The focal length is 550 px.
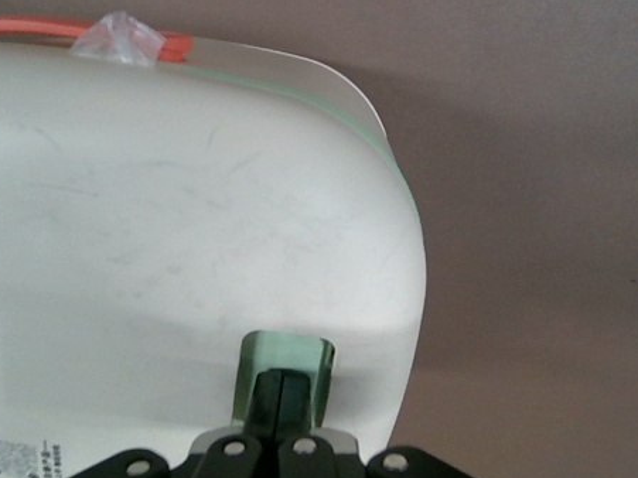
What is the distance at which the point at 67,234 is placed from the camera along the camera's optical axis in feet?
0.455

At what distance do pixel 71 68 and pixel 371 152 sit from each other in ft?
0.271

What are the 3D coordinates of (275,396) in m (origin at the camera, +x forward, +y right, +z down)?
(0.138, -0.011, 0.039)

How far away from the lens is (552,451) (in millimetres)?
393

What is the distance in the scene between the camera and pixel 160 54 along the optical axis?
6.01 inches

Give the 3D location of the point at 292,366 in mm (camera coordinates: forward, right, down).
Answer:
(151, -7, 35)

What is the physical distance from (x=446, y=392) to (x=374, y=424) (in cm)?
22.7

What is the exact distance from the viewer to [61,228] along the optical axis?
0.453ft

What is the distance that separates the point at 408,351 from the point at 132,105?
102 millimetres

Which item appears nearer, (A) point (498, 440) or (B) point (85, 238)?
(B) point (85, 238)

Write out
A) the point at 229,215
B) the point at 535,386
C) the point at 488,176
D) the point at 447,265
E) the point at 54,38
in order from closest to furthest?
the point at 229,215, the point at 54,38, the point at 488,176, the point at 447,265, the point at 535,386

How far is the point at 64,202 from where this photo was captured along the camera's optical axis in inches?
5.36

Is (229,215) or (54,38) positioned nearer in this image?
(229,215)

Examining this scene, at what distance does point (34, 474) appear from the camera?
17.4 cm

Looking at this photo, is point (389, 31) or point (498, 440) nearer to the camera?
point (389, 31)

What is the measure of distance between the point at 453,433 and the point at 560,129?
22.2cm

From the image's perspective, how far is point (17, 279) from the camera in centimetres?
14.4

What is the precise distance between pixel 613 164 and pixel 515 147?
5.8 centimetres

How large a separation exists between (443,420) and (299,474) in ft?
1.020

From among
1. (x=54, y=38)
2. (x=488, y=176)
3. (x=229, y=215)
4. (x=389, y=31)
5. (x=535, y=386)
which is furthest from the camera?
(x=535, y=386)

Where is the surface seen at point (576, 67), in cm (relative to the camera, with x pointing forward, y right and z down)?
(28.7, 14.0, -9.3)

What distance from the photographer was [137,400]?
15.8 centimetres

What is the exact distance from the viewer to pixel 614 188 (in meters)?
0.314
